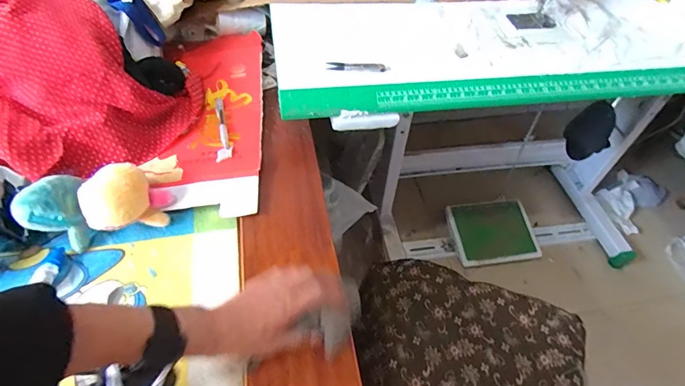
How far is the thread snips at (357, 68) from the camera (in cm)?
68.7
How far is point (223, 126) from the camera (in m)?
0.69
